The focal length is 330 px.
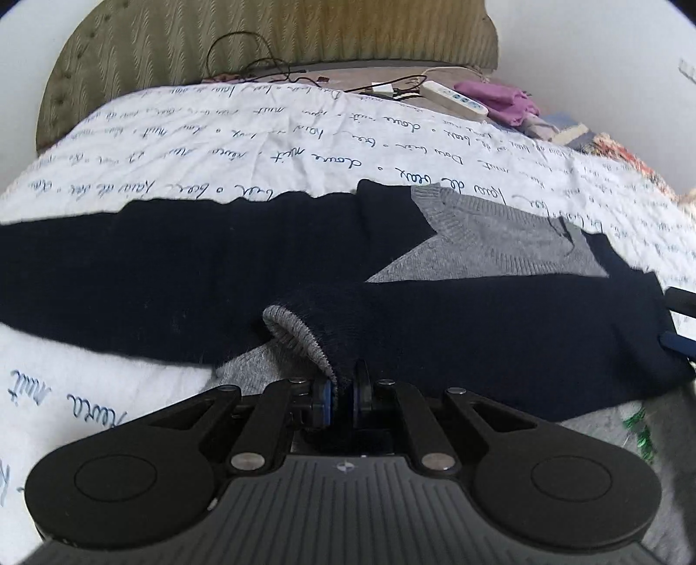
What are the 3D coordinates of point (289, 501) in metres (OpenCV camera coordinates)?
(-0.010, 0.037, 0.049)

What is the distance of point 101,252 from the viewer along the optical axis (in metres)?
0.185

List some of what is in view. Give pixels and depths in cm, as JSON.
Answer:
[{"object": "purple cloth", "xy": [500, 98], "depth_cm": 67.2}, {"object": "olive padded headboard", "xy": [260, 39], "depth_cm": 60.3}, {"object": "small grey sweater", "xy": [500, 243], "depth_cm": 25.0}, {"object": "white quilt", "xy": [260, 144], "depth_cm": 30.8}, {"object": "white power strip", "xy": [452, 98], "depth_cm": 64.8}]

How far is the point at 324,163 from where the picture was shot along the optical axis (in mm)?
291

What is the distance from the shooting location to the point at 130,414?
0.128 meters

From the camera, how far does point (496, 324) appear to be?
0.592 feet

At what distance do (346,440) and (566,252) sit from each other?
10.71 inches

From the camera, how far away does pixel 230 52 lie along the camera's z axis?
0.578 meters

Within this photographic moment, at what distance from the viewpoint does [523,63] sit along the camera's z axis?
134.0cm

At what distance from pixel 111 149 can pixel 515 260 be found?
44.4 cm

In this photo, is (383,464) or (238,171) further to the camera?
(238,171)

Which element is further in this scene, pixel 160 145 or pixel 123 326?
pixel 160 145

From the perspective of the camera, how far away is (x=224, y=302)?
177mm

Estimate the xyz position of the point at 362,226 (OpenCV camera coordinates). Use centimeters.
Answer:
(1.4, -4.8, 23.3)

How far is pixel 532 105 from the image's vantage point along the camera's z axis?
2.234 feet

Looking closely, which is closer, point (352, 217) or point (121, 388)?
point (121, 388)

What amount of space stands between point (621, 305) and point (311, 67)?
93.8 cm

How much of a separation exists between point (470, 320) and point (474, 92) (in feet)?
2.699
